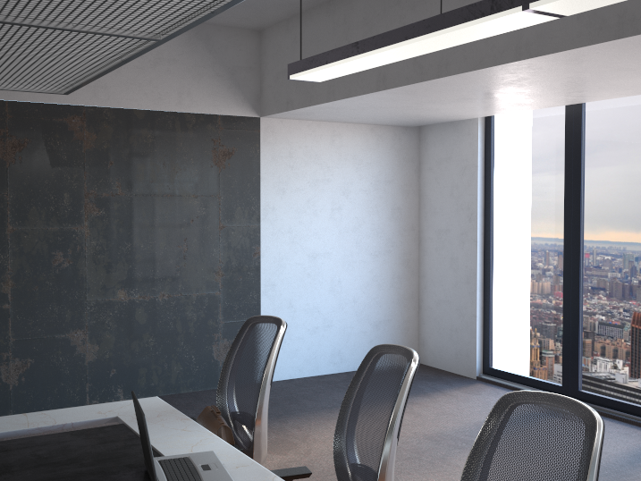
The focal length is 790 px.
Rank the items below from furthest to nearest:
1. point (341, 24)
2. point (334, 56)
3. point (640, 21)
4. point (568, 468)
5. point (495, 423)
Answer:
point (341, 24) > point (334, 56) > point (640, 21) > point (495, 423) > point (568, 468)

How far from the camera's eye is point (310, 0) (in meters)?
6.36

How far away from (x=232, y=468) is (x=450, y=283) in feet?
17.7

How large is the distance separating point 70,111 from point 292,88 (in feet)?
6.13

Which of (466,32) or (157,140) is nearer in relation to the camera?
(466,32)

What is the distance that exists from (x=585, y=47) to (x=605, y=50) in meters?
0.15

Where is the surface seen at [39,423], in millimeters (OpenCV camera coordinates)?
(-1229, 802, 3571)

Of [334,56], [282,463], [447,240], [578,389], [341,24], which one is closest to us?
[334,56]

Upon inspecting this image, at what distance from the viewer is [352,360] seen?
8173 millimetres

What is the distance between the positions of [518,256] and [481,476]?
5.19 meters

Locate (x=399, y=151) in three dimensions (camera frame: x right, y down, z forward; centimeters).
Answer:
(83, -94, 835)

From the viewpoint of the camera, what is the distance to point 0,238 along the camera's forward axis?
6.52 meters

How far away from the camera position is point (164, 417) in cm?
363

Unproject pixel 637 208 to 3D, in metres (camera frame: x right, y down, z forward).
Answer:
(2.50, -0.25, 6.10)

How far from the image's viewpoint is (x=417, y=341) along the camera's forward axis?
857 centimetres

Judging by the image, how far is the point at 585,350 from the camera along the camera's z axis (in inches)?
260

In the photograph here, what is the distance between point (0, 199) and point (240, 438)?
3678 mm

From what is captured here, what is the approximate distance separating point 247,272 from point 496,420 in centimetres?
537

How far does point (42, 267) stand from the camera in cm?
668

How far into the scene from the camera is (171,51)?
7.13 metres

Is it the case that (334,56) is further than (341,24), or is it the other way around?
(341,24)

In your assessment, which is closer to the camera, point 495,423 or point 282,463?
point 495,423

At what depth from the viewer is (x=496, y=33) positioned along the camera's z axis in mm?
3360
